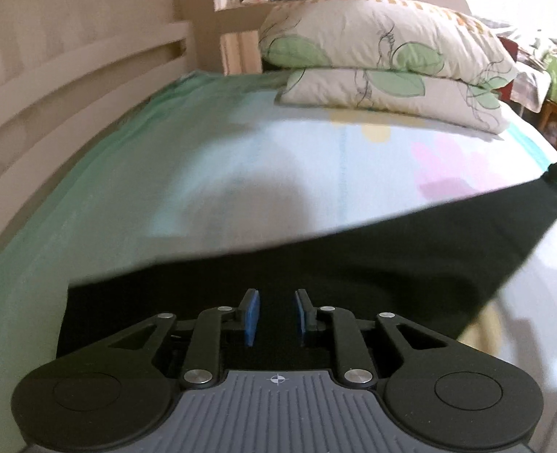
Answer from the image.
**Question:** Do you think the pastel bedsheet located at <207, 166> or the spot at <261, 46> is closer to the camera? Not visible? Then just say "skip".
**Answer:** Between the pastel bedsheet located at <207, 166> and the spot at <261, 46>, the lens is nearest to the pastel bedsheet located at <207, 166>.

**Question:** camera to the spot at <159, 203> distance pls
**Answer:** The camera is separated from the spot at <159, 203> by 14.8 inches.

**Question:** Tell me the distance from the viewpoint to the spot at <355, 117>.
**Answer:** The estimated depth of the spot at <355, 117> from the camera is 22.0 inches.

